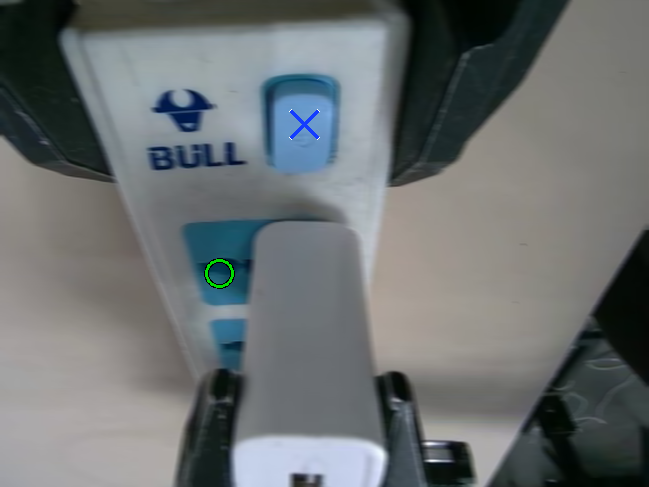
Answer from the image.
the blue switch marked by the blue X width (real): 0.011 metres
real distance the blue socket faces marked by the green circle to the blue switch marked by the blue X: 0.048 metres
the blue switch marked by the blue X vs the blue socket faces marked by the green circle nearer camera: the blue switch
